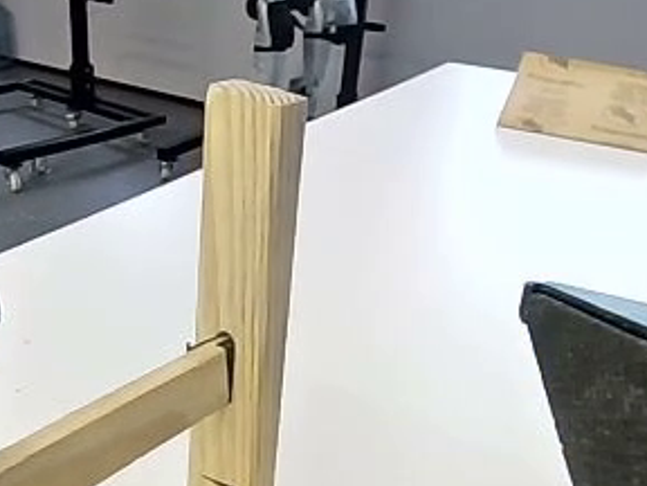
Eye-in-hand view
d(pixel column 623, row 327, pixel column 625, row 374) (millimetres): 5
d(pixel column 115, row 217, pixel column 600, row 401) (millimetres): 598
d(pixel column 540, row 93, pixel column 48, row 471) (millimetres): 940
